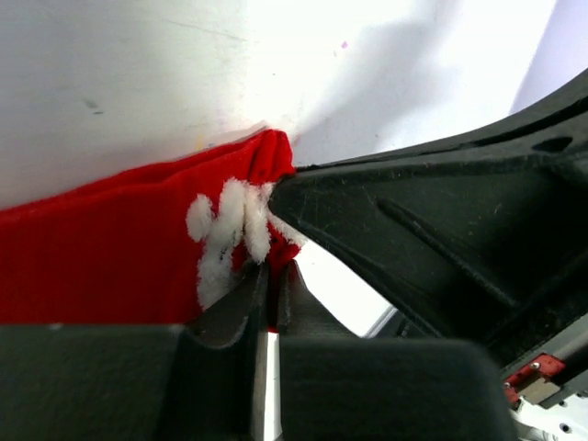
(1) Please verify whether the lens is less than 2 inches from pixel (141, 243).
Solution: No.
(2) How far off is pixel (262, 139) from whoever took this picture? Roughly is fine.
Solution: Approximately 5 inches.
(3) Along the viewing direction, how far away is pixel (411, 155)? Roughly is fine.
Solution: Approximately 4 inches.
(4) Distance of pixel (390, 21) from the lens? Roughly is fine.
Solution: Approximately 6 inches.
